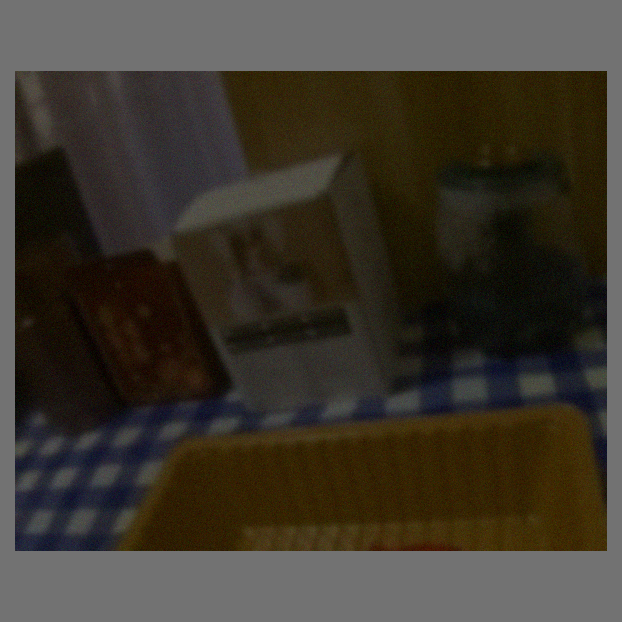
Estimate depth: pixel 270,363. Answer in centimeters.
About 46.7 centimeters from the camera.
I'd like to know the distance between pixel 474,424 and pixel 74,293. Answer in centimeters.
Best guess: 41.0 centimeters.
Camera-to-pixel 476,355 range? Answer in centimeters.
Depth: 47.2 centimeters.
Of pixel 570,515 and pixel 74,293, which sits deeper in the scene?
Farther: pixel 74,293
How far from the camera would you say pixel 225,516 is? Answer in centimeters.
36.8 centimeters.
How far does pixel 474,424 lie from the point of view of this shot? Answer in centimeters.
About 30.3 centimeters.
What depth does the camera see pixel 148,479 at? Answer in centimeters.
45.4 centimeters from the camera.
